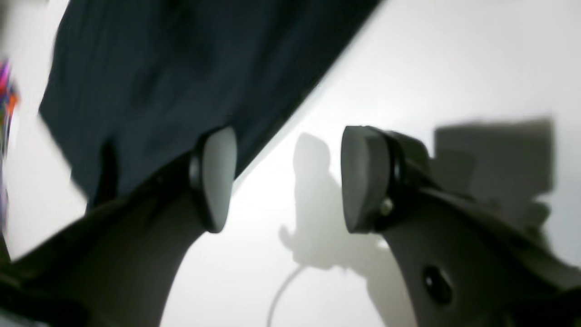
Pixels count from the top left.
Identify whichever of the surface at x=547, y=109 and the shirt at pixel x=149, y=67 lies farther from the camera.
the shirt at pixel x=149, y=67
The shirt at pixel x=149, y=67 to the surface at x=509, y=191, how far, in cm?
around 30.9cm
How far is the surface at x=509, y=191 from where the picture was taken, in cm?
around 11.8cm
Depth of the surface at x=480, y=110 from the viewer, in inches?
around 4.8in
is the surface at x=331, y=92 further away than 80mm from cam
yes
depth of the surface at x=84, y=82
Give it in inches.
around 12.8in
